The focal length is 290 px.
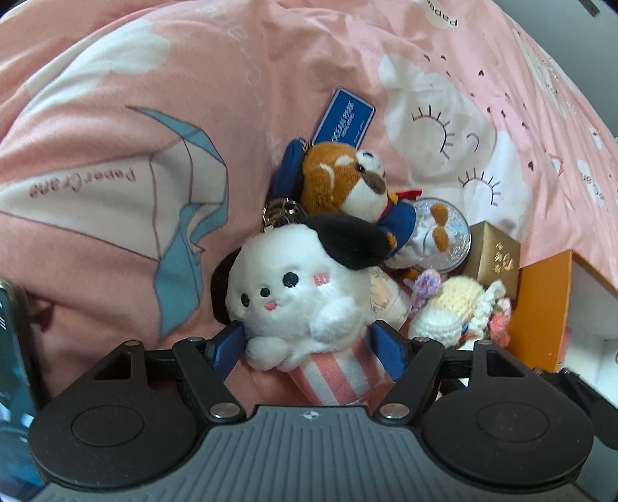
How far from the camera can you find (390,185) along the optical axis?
236 millimetres

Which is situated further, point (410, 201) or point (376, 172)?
point (410, 201)

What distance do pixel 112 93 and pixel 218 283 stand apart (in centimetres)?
11.2

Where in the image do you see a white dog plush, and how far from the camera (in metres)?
(294, 286), 0.122 metres

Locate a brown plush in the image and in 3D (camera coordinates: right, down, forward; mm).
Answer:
[348, 182], at (23, -46, 168)

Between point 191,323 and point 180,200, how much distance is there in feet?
0.193

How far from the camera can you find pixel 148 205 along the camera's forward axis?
11.0 centimetres

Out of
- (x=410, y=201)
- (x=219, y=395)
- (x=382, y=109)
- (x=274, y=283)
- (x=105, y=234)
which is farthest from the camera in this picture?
(x=382, y=109)

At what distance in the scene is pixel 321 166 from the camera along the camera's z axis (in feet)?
0.548

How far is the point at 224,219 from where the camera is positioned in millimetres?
156

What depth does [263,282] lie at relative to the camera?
0.124m

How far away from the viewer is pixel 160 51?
0.357 feet

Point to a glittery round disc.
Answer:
[452, 236]

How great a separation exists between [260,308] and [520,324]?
0.767ft

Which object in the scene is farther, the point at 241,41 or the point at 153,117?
the point at 241,41

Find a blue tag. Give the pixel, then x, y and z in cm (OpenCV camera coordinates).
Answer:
(344, 116), at (2.8, -11.5, 21.3)

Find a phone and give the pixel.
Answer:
(12, 367)

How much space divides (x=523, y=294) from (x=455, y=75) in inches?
12.90

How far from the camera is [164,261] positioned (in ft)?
0.382

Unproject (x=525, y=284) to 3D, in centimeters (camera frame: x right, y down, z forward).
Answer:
(20.8, 2.6, 22.2)

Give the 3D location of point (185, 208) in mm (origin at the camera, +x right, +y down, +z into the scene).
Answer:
(-60, -24, 129)

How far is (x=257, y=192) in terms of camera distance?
0.181 m
